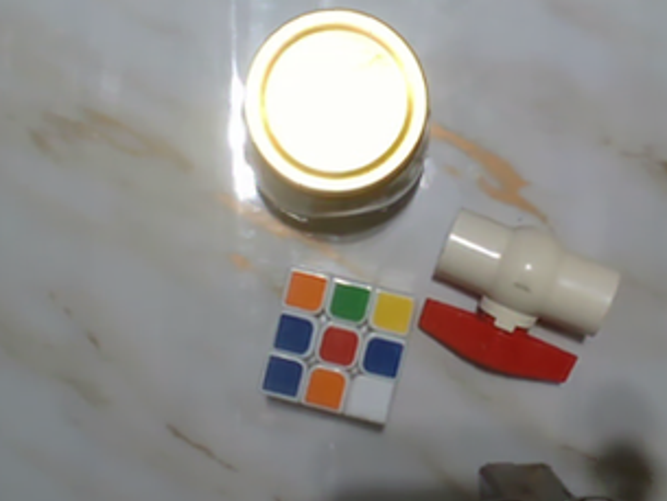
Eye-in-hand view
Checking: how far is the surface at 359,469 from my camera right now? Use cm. ~45.8 cm
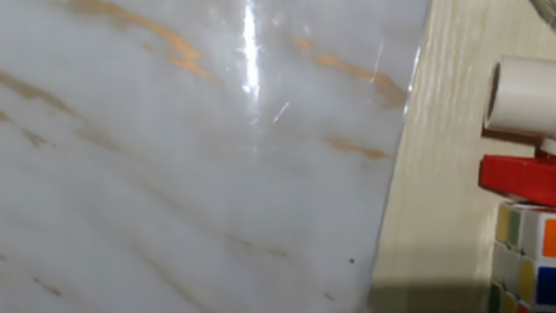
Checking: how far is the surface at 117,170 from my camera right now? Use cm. ~43.9 cm
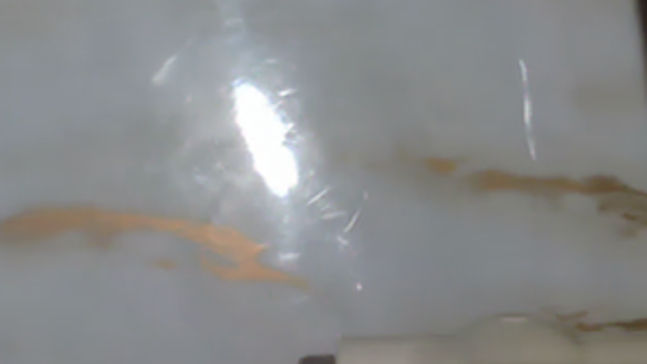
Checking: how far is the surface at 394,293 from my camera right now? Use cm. ~34.5 cm
